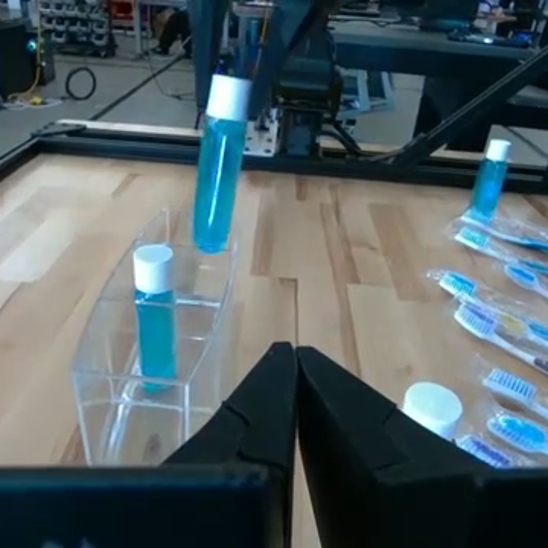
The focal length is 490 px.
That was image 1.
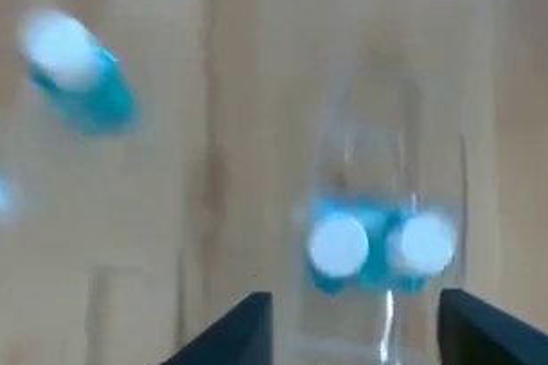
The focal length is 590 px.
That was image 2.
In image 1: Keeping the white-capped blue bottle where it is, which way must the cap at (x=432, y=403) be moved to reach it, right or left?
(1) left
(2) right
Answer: (1) left
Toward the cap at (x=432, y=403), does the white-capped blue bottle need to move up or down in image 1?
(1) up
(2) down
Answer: (2) down
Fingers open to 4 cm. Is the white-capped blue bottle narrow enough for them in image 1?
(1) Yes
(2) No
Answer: (1) Yes
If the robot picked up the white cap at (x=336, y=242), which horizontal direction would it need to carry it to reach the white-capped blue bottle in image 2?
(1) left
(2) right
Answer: (1) left
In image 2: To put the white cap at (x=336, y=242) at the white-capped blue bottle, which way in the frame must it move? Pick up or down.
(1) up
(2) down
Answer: (1) up
